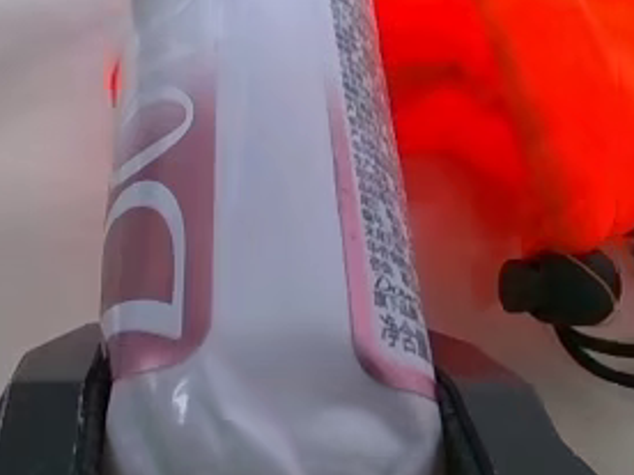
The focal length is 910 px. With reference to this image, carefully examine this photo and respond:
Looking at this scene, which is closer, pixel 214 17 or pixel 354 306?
pixel 354 306

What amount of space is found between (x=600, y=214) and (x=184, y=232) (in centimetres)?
11.6

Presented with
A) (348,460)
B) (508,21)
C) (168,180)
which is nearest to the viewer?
(348,460)

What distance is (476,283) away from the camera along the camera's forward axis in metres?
0.20

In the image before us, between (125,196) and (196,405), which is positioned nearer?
(196,405)

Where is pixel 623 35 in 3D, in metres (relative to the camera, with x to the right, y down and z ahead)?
(0.076, -0.051, 0.244)

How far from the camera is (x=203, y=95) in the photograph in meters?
0.10

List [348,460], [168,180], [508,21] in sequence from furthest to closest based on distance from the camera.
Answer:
[508,21]
[168,180]
[348,460]

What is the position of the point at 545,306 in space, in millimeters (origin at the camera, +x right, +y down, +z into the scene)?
(42, 13, 180)

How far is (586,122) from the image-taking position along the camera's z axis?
0.18 meters

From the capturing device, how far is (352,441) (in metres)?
0.07

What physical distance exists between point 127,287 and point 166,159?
0.02 m

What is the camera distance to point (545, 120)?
0.584ft

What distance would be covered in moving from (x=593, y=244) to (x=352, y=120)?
0.10 meters

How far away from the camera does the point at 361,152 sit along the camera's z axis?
3.71 inches

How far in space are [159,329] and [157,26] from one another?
5.2 cm

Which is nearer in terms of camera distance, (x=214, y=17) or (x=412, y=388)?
(x=412, y=388)

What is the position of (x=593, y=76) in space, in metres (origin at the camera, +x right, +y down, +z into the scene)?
(0.052, -0.031, 0.184)

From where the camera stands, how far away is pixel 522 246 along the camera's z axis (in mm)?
189

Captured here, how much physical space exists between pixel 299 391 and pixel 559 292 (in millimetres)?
118

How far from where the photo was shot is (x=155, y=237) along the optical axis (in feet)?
0.28

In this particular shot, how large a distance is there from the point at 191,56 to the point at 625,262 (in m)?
0.13

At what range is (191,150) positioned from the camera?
9.1cm
